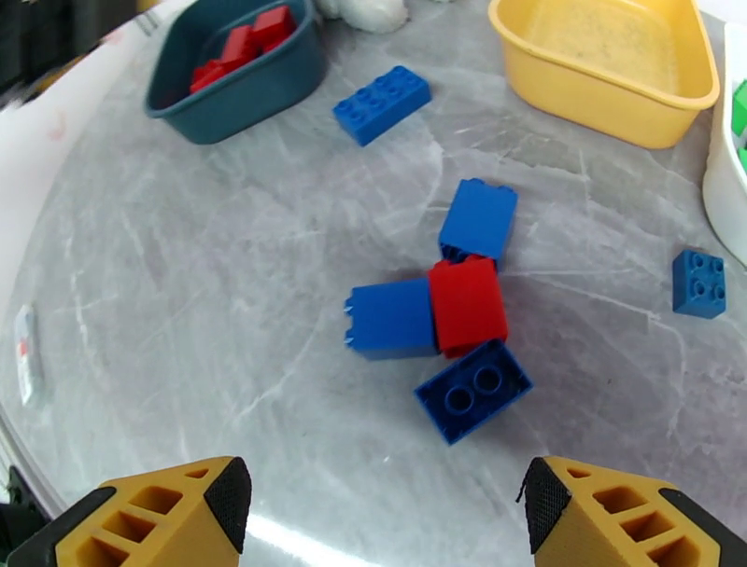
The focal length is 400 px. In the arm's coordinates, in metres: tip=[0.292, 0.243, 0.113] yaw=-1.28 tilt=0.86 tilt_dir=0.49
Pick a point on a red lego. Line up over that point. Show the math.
Red lego: at (465, 290)
Going straight down, the gripper lands at: (437, 454)
Offset right in the picture: about 0.019 m
Offset up in the picture: about 0.076 m
Picture right, in the arm's axes = (cos(yaw), sin(yaw)) = (cos(-1.28), sin(-1.28)) = (0.287, -0.958)
Picture up, in the arm's axes = (-sin(yaw), cos(yaw)) = (0.958, 0.287)
Move = offset right * picture right + offset up * picture up = 0.019 * (0.287, -0.958) + 0.076 * (0.958, 0.287) = (0.078, 0.004) m
New position = tip + move = (0.292, 0.243) + (0.078, 0.004) = (0.370, 0.247) m
Distance to move = sqrt(0.078^2 + 0.004^2) = 0.078 m
Lined up already (within 0.02 m)? 0.078 >= 0.02, so no
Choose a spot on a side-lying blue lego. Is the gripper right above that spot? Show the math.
Side-lying blue lego: at (698, 280)
Going straight down, the gripper lands at: (437, 454)
Offset right in the picture: about 0.153 m
Offset up in the picture: about 0.071 m
Picture right, in the arm's axes = (cos(yaw), sin(yaw)) = (cos(-1.28), sin(-1.28)) = (0.287, -0.958)
Picture up, in the arm's axes = (-sin(yaw), cos(yaw)) = (0.958, 0.287)
Move = offset right * picture right + offset up * picture up = 0.153 * (0.287, -0.958) + 0.071 * (0.958, 0.287) = (0.112, -0.126) m
New position = tip + move = (0.292, 0.243) + (0.112, -0.126) = (0.404, 0.117) m
Distance to move = sqrt(0.112^2 + (-0.126)^2) = 0.169 m
Lined up (within 0.02 m)? 0.169 >= 0.02, so no
